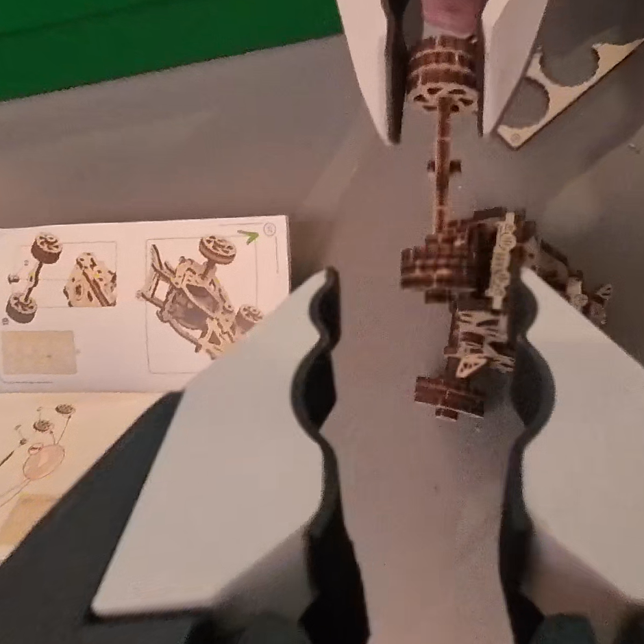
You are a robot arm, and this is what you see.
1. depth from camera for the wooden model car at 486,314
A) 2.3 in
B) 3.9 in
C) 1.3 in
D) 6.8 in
D)
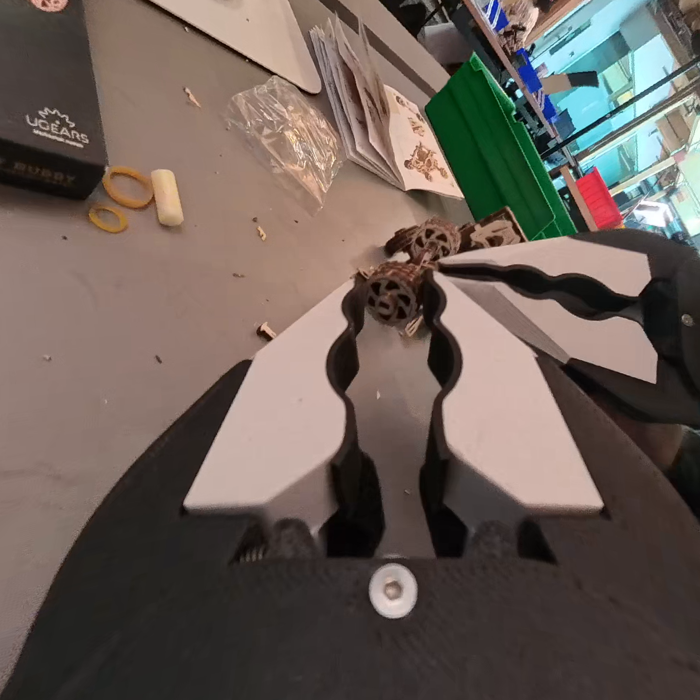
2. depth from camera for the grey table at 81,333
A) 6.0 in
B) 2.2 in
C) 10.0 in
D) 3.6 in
A)
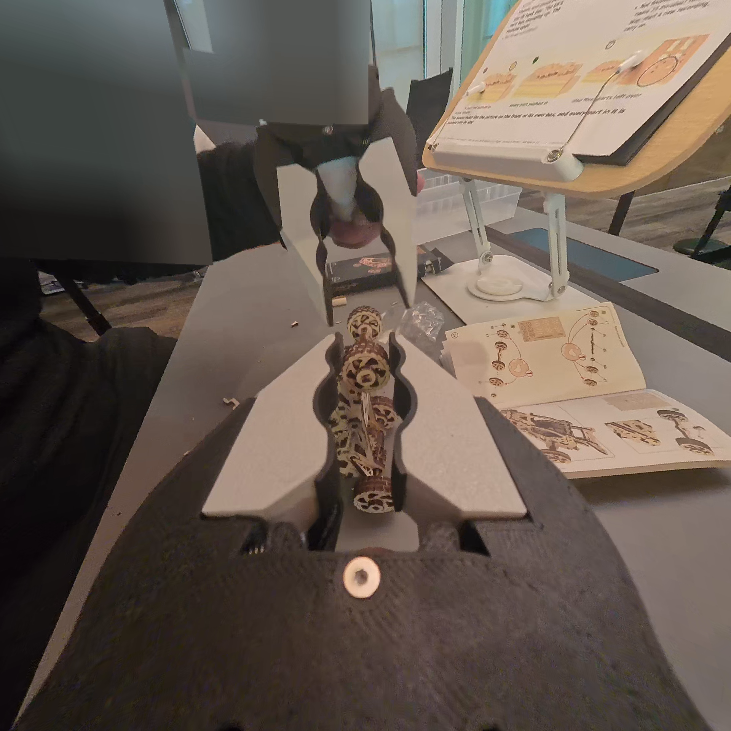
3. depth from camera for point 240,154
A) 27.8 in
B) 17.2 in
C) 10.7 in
C)
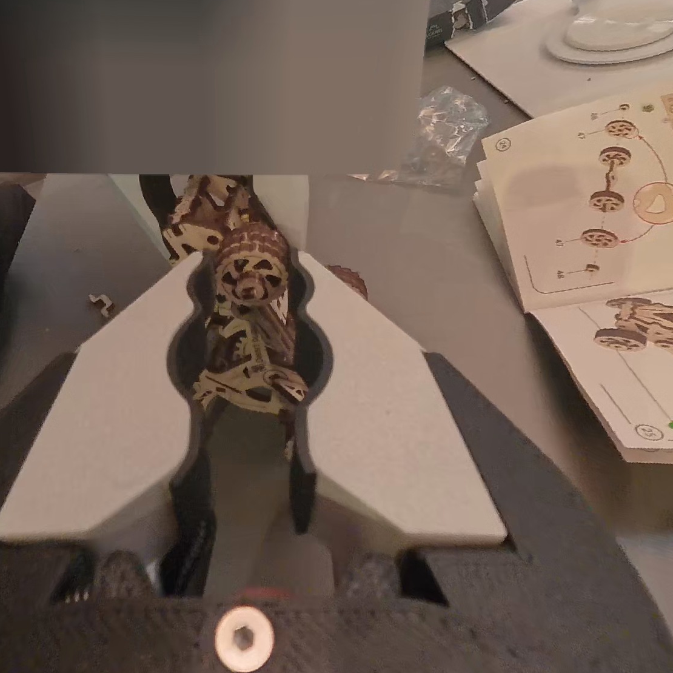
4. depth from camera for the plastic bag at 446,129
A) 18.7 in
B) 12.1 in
B)
